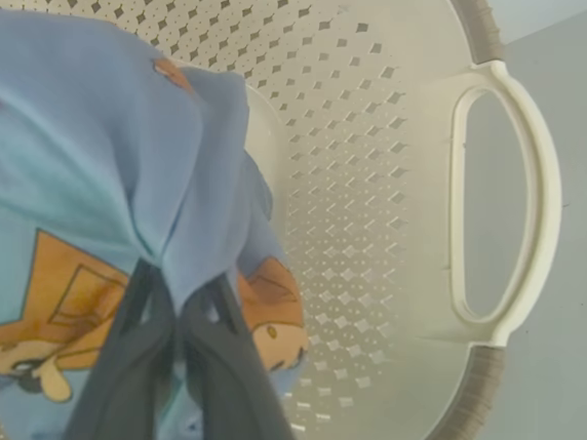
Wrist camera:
Determine whether the point at (222, 18) is located at a distance greater than 10 cm from the camera.
Answer:
Yes
Estimate the distance from the camera to the basket at (358, 13).
Answer:
About 21.1 cm
Depth reading at the point at (579, 295)?
Answer:
About 44.0 cm
Could you tell me how far apart the basket at (358, 13) and the point at (352, 136) really are?
Answer:
About 5.4 cm
